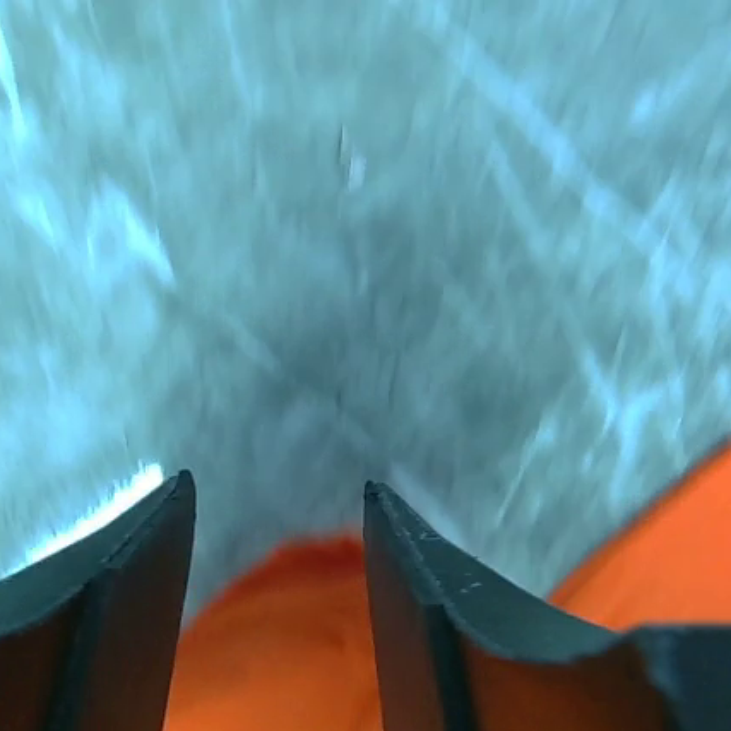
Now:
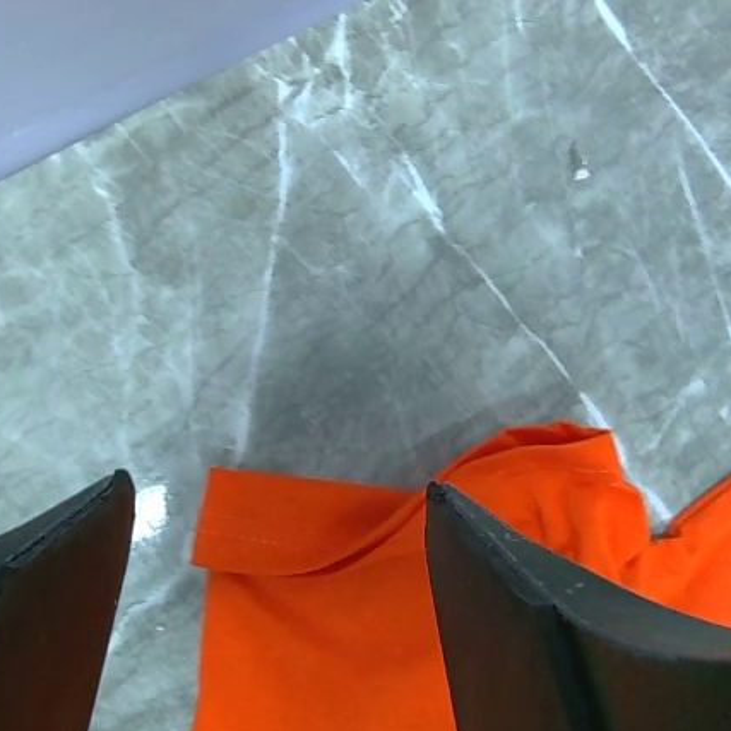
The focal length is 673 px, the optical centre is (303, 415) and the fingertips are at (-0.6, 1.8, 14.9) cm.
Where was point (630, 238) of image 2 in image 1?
[434, 248]
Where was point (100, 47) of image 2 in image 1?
out of view
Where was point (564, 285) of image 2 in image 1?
[350, 326]
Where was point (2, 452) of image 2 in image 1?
out of view
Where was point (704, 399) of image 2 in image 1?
[558, 450]
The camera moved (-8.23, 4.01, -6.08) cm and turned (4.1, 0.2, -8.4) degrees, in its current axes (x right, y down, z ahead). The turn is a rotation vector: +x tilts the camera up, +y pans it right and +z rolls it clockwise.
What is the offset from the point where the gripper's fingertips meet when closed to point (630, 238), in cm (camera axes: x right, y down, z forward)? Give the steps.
Match in image 1: (434, 248)
Lens distortion: small
With the camera's turn undone = (434, 248) rotated by (-4.1, -0.2, 8.4) degrees = (449, 319)
Parallax in x = 449 - 630 = -181 px
Pixels from centre = 449 - 303 = 146 px
Depth = (focal length * move right - pixels from centre * move ahead) / parallax = (673 * (-8.23) - 146 * (-6.08)) / (-181) = (-5538.79 - (-887.68)) / (-181) = -4651.11 / (-181) = 25.7 cm
Right of the camera = (x - centre x) * depth / focal length = (630 - 303) * 25.7 / 673 = 12.5 cm
Down from the camera = (y - centre y) * depth / focal length = (238 - 415) * 25.7 / 673 = -6.8 cm
Offset = (right, down, depth) - fingertips = (12.5, -6.8, 25.7) - (-0.6, 1.8, 14.9) = (13.1, -8.6, 10.8) cm
Would closing now pinch that exact spot? no
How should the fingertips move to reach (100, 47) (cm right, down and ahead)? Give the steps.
Match in image 1: out of view, so can't triangulate
Depth ~ 23.7 cm
Right of the camera ~ -7.3 cm
Down from the camera ~ -13.1 cm
Offset = (right, down, depth) - fingertips = (-7.3, -13.1, 23.7) - (-0.6, 1.8, 14.9) = (-6.7, -14.9, 8.8) cm
Would closing now pinch that exact spot? no
